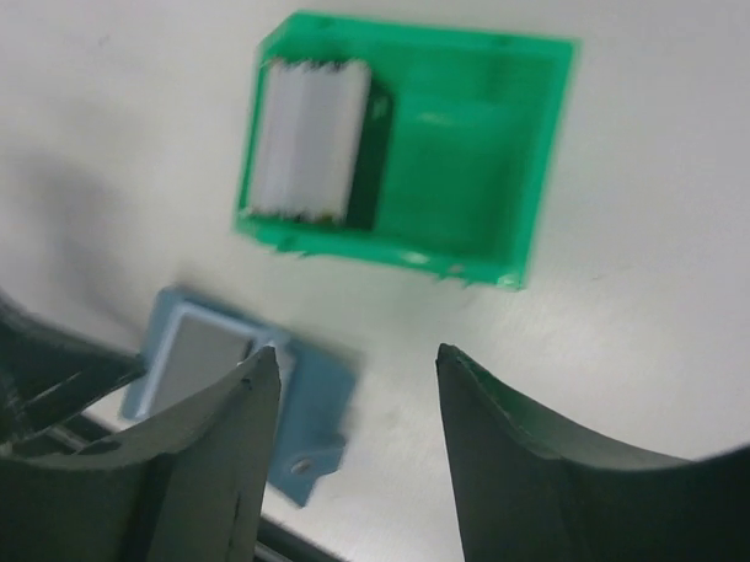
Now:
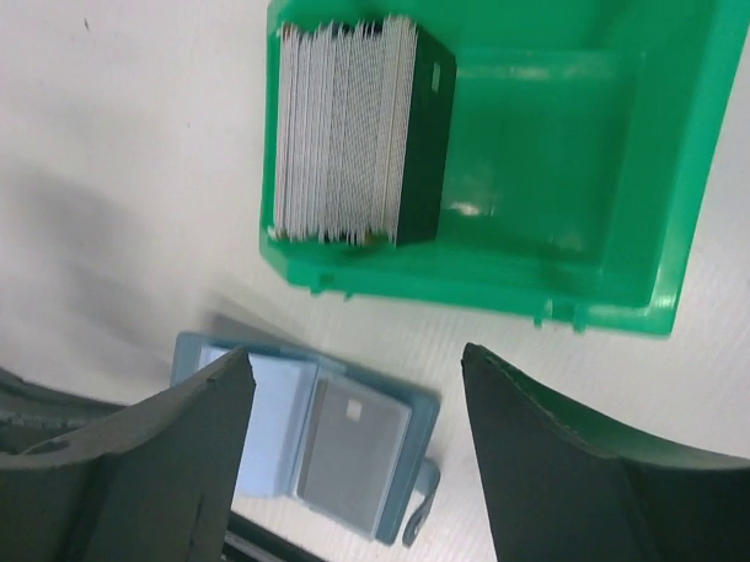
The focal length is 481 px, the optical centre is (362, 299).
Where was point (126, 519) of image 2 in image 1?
on the gripper
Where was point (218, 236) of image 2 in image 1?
[197, 219]
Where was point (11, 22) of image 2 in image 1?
[34, 29]
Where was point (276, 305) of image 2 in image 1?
[241, 279]
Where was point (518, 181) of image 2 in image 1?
[436, 192]
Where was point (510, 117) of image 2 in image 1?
[433, 145]
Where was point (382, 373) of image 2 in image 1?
[325, 338]
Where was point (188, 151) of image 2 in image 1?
[179, 148]
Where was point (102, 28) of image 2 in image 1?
[116, 44]
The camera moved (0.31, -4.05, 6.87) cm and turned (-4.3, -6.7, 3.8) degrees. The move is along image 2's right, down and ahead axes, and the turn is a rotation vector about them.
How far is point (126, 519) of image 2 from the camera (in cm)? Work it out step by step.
Match in image 1: it moves with the camera, so can't triangulate
Estimated depth ≈ 7.0 cm
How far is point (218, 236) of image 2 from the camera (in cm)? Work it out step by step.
Match in image 1: (197, 219)
Lens distortion: small
Corrected for the turn = (197, 219) rotated by (4.3, 6.7, -3.8) degrees = (250, 194)
Shift in y = 194 - 236 = -42 px
Pixels from centre = 194 - 299 = -105 px
Depth = (focal length × move down - pixels from centre × move ahead) / shift = (481 × (-4.05) - (-105) × 6.87) / (-42) = (-1948.05 - (-721.35)) / (-42) = -1226.7 / (-42) = 29.2 cm
